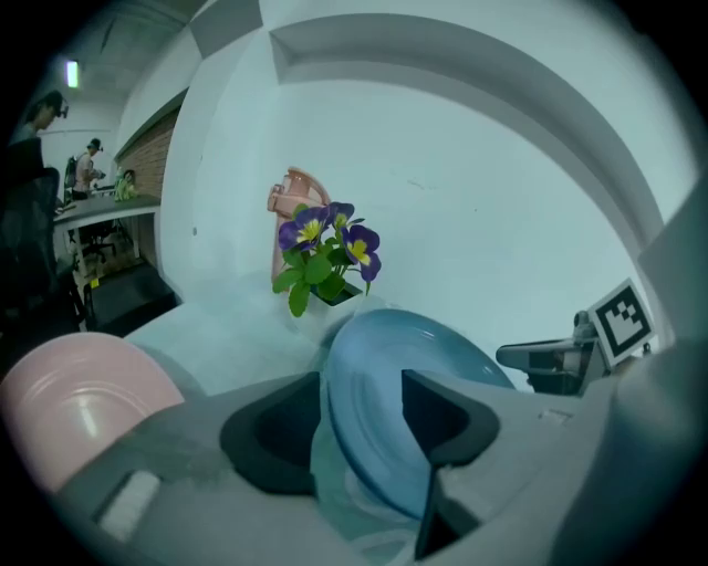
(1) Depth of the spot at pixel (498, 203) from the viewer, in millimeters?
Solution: It's 337 mm away.
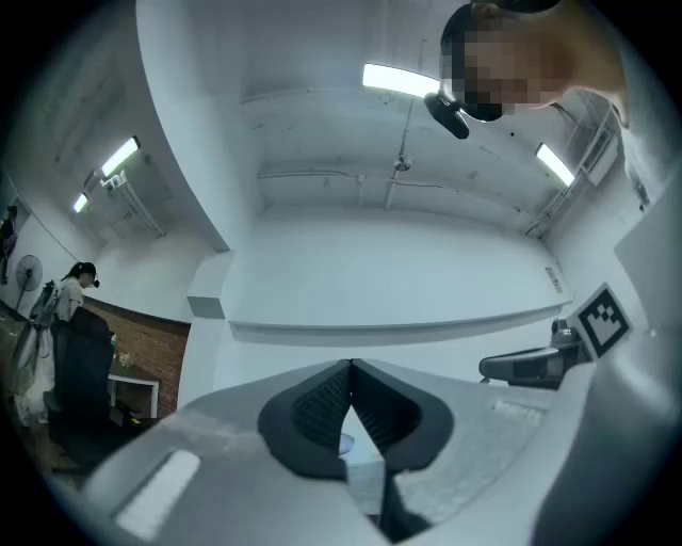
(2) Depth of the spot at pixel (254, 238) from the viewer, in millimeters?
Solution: It's 1705 mm away.
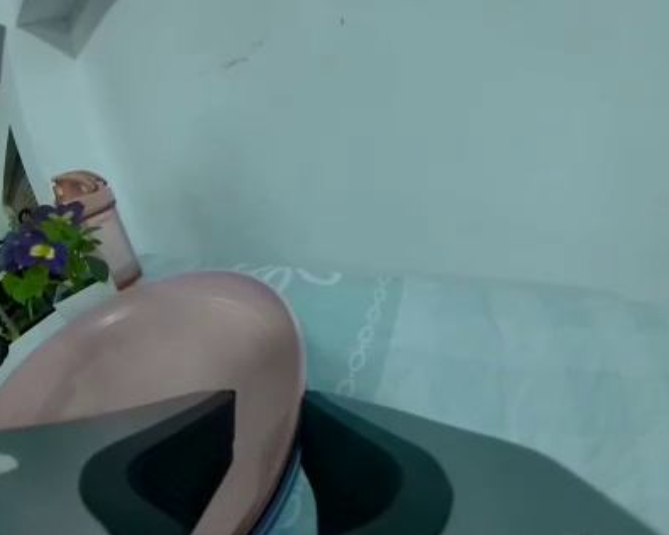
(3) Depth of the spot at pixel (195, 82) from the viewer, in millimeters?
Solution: It's 337 mm away.
